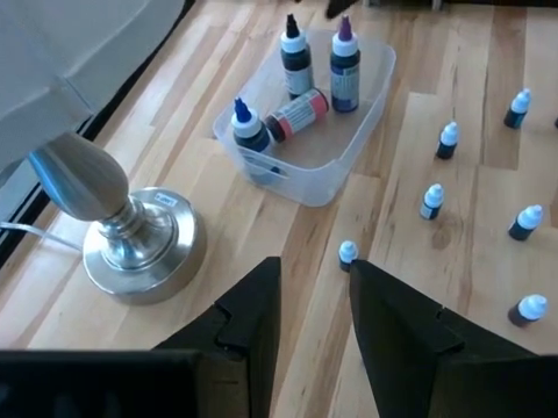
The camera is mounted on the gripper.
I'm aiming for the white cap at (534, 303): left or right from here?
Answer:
Right
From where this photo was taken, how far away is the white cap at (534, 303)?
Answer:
12.1 inches
